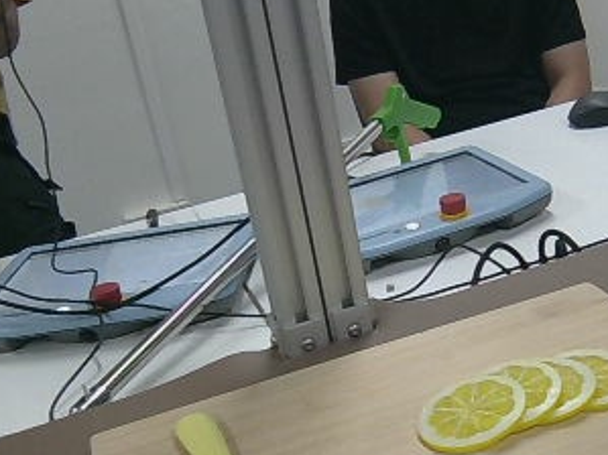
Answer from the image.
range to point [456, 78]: 1.751 m
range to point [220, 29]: 0.547 m
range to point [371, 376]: 0.547 m
